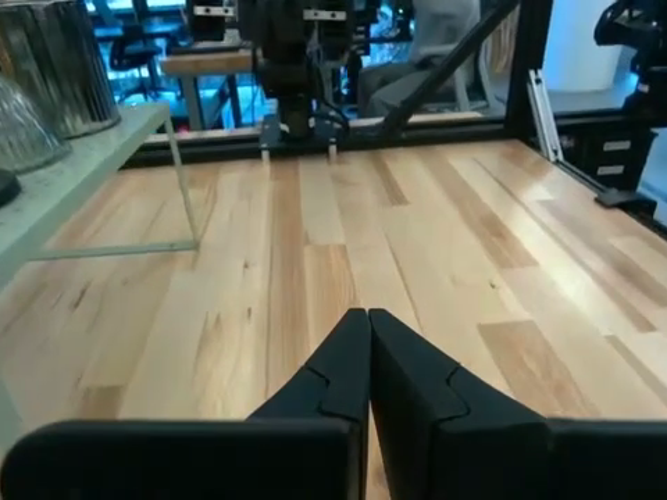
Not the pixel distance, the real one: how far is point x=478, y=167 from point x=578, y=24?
~4010 mm

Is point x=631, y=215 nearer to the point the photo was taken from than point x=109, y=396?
no

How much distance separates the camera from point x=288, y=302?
~395 mm

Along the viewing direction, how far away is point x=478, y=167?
~647 mm

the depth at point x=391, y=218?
~522 mm

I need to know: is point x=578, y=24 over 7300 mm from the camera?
no

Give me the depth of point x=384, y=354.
~83 mm

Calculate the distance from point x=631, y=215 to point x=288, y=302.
~398 mm

